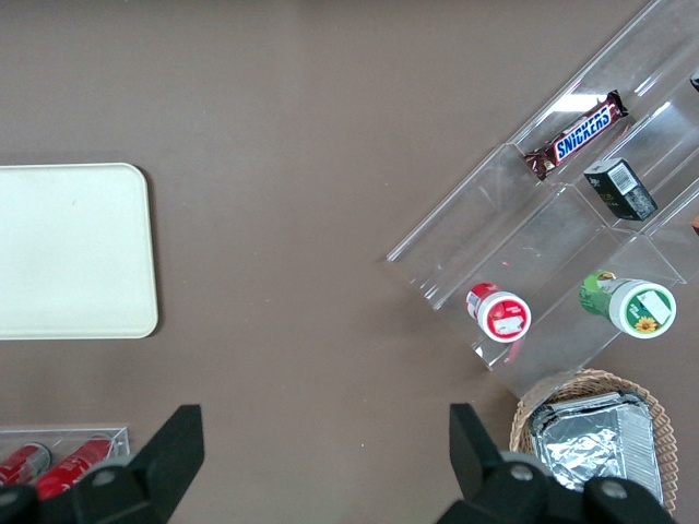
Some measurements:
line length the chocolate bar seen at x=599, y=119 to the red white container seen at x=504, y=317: 282 millimeters
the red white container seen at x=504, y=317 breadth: 45 millimeters
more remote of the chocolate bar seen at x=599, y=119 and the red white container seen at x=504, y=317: The chocolate bar
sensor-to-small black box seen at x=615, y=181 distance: 465 millimeters
